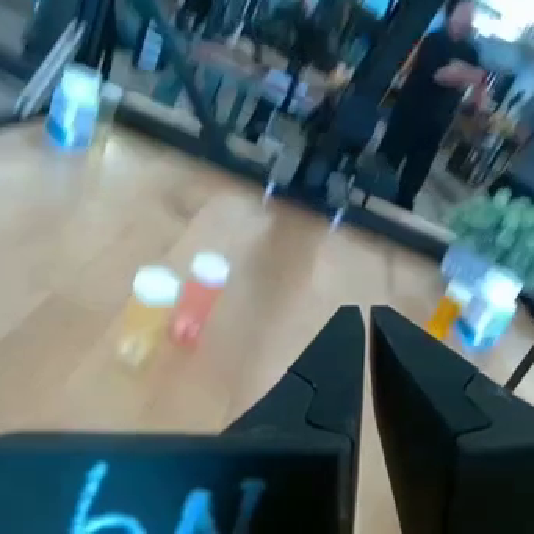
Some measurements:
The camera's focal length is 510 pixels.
Prompt: narrower than 2.2 in, the white cap seen at (157, 282)?
Response: yep

Prompt: How far do you reckon the pink bottle seen at (209, 268) is from the white cap seen at (157, 282), in inches? Digits only.
Response: 2.1

Prompt: Depth-wise, the pink bottle seen at (209, 268) or the white cap seen at (157, 282): which comes first?
Response: white cap

